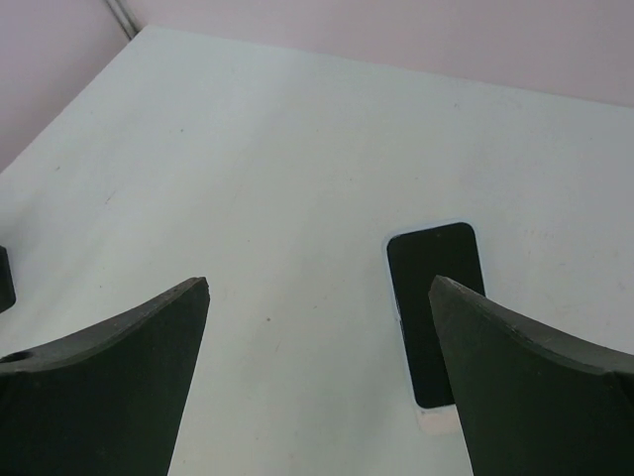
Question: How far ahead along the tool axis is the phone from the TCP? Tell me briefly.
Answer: About 0.099 m.

